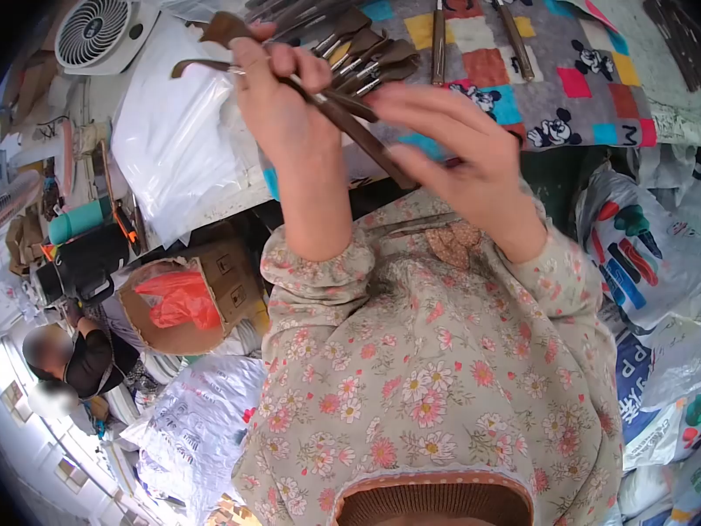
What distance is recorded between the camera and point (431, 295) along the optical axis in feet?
0.66

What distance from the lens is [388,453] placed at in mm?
116

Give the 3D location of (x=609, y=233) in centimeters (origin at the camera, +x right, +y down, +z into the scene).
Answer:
(54.9, -7.2, 36.9)

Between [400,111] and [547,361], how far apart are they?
0.21m

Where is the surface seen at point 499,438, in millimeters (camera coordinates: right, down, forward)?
(80, 95, 106)

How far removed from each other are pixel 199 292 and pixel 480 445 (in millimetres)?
696

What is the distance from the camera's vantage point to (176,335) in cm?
72.6

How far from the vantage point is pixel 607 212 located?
15.57 inches

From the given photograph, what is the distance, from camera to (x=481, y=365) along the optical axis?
14.4cm

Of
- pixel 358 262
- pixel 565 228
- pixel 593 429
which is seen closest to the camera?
pixel 593 429

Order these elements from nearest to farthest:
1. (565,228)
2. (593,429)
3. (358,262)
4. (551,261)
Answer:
(593,429)
(551,261)
(358,262)
(565,228)

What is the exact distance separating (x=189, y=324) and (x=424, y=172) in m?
0.79

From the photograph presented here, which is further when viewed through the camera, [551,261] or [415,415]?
[551,261]

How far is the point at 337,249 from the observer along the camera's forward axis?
0.26m

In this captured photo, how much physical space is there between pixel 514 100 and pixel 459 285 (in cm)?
21.5

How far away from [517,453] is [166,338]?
3.283ft

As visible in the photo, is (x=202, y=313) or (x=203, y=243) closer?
(x=202, y=313)

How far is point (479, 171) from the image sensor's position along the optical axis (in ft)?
0.46

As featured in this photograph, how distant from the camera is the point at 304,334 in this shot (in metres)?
0.27

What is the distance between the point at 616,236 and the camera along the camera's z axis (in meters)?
0.35

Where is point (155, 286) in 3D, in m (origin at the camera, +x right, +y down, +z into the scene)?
(-0.572, 0.063, 0.630)

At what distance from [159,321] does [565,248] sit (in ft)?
3.05

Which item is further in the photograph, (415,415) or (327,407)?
(327,407)
